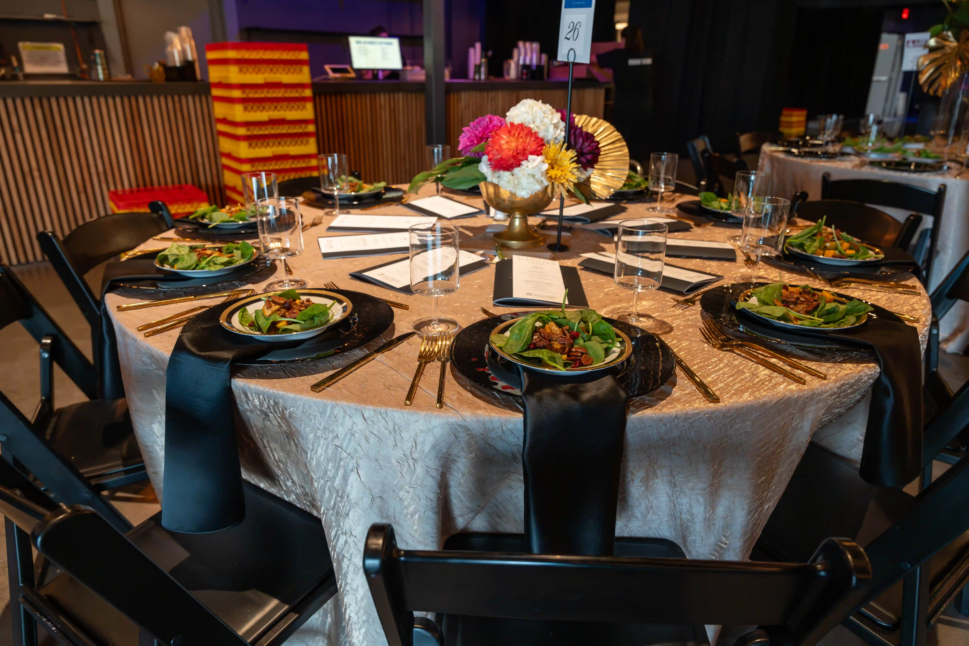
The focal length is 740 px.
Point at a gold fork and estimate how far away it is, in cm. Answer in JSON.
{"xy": [759, 350], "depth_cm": 111.9}
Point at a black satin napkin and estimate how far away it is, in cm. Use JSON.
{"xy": [204, 427], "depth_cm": 102.6}
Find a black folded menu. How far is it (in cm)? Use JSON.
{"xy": [669, 273], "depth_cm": 144.5}
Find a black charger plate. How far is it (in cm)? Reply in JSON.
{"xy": [509, 374], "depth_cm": 100.1}
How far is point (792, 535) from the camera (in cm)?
116.2
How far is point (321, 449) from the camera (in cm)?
100.7
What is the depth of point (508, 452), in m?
0.983
